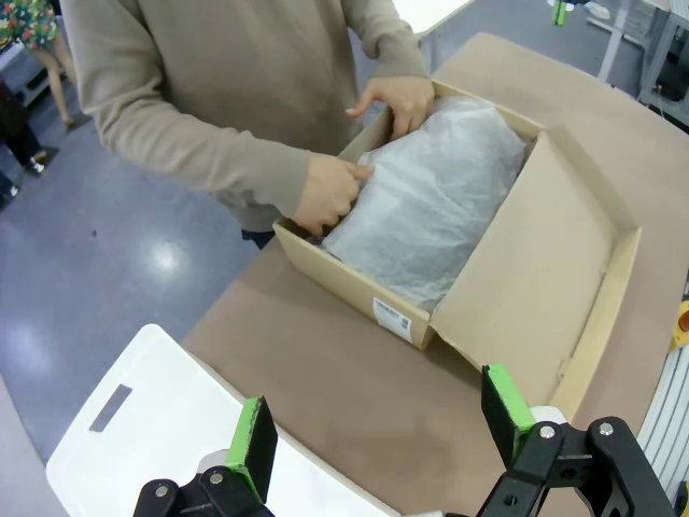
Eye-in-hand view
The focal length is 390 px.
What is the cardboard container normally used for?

Storing or shipping items

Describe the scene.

A person in a beige long-sleeved top stands at a brown-topped table with both hands in an open cardboard box holding something covered in whitish wrapping. Two black gripper fingers with green parts reach in from the bottom, near a white board-like object with a slot. Behind them is a shiny grey floor, with other people's legs partly visible at the left.

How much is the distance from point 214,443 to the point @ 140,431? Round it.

10 centimetres

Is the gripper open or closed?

Open

